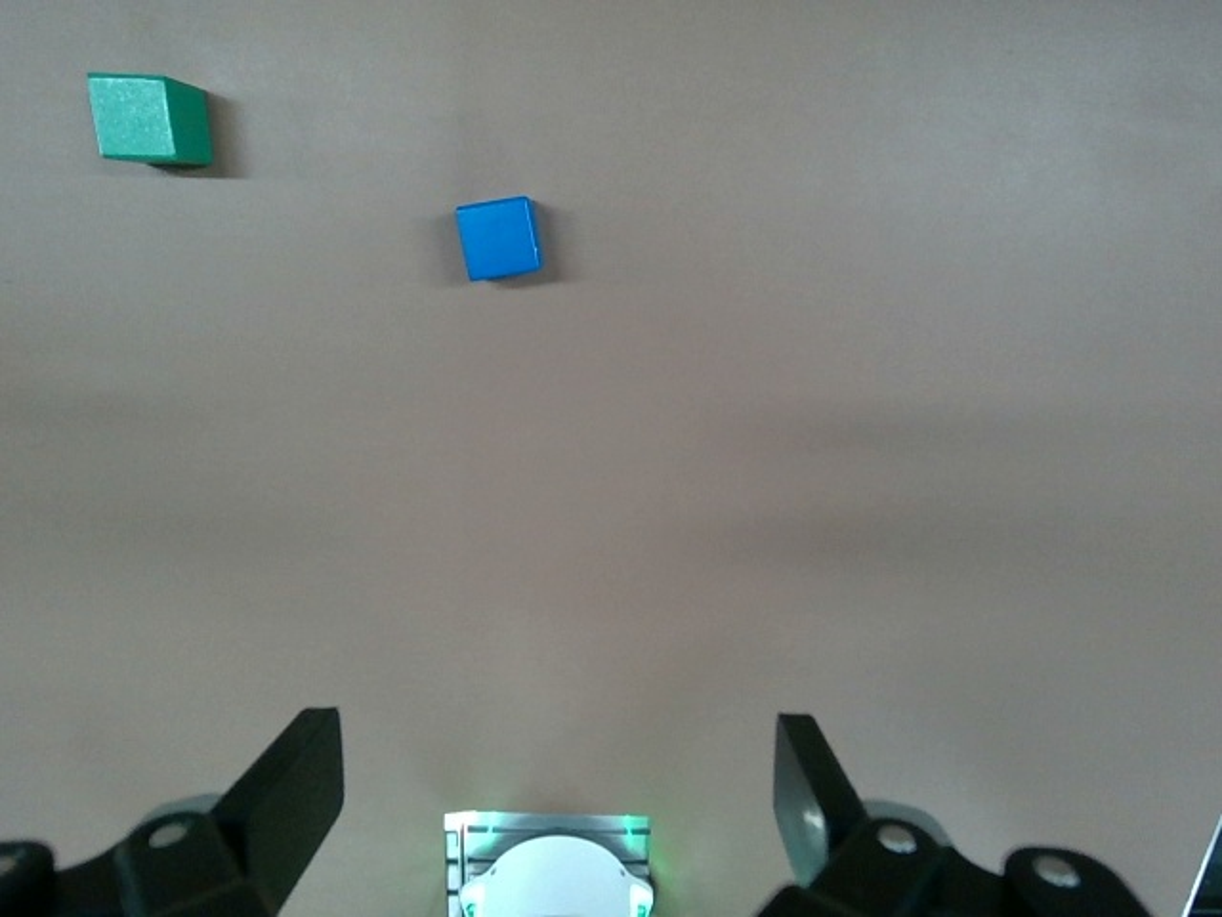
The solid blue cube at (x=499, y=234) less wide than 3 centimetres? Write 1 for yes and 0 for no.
0

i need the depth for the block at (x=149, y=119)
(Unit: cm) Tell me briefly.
In camera coordinates, the block at (x=149, y=119) has a depth of 46.4 centimetres.

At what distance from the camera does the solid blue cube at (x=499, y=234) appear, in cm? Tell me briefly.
The z-distance from the camera to the solid blue cube at (x=499, y=234) is 49.6 centimetres.

